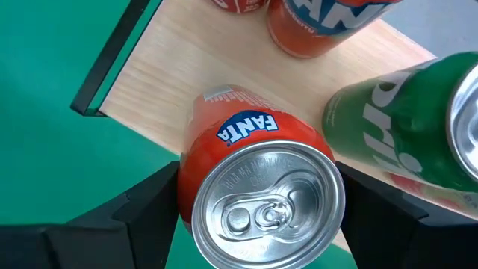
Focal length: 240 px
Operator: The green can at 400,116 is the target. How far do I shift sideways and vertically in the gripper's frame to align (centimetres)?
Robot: right 6.5; up 2.3
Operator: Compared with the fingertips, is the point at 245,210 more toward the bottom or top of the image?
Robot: bottom
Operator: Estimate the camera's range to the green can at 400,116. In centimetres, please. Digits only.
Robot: 11.2
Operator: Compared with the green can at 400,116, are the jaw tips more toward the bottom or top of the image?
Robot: bottom
